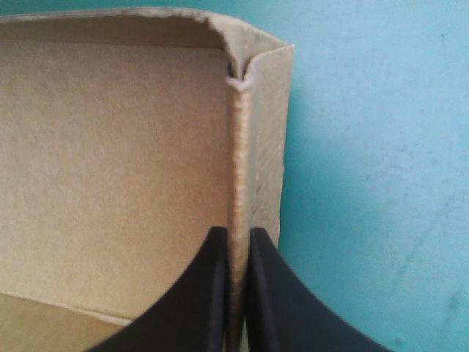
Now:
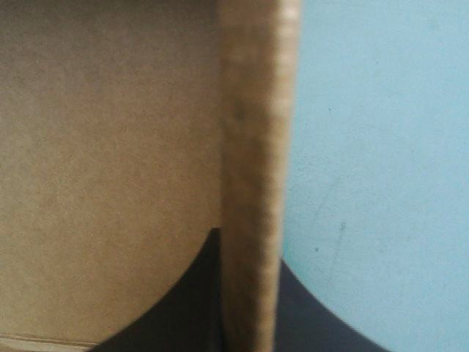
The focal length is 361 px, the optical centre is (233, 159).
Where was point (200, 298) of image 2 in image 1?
on the gripper
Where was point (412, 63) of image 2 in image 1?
out of view
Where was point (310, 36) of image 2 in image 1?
out of view
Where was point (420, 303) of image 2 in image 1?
out of view
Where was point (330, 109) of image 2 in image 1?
[450, 27]
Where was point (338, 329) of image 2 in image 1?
on the gripper
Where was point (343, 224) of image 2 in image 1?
[455, 288]
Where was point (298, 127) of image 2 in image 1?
[371, 75]
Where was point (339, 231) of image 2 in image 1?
[445, 302]
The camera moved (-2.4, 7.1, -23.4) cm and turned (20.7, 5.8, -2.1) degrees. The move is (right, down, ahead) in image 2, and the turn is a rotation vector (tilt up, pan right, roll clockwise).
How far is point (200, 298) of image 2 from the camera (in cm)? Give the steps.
In image 1: it moves with the camera, so can't triangulate
Estimated depth: about 7.8 cm
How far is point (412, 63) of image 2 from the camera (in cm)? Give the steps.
In image 1: out of view, so can't triangulate
Estimated depth: about 46.1 cm
